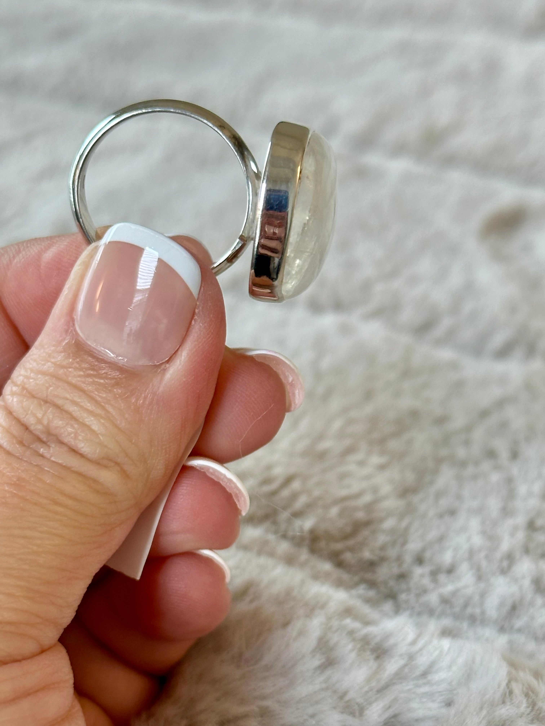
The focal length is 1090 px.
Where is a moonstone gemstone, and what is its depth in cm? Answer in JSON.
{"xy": [310, 217], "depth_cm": 11.4}
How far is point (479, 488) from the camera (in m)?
0.14
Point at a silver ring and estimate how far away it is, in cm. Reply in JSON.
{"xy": [185, 112], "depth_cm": 11.9}
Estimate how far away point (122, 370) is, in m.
0.11
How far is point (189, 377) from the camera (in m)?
0.11
